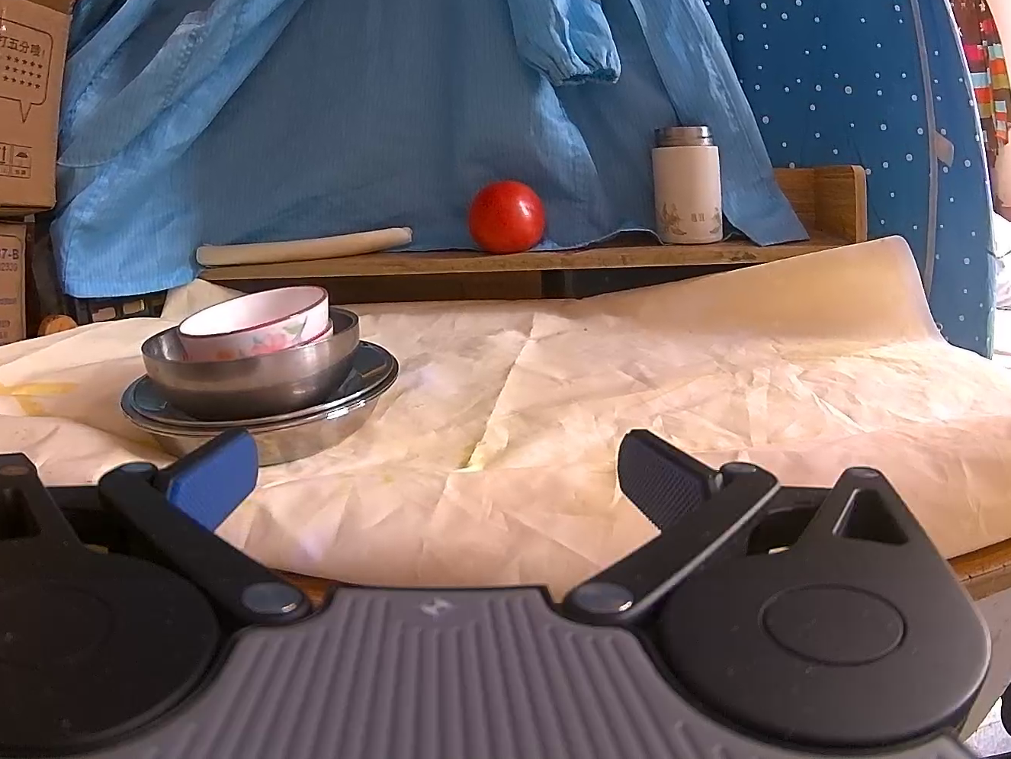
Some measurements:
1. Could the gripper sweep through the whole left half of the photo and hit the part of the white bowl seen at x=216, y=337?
yes
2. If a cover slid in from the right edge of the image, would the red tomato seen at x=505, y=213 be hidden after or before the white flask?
after
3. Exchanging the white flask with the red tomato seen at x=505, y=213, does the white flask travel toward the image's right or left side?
left
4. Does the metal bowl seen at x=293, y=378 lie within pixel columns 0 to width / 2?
yes
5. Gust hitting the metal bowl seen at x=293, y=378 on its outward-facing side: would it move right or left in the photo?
right
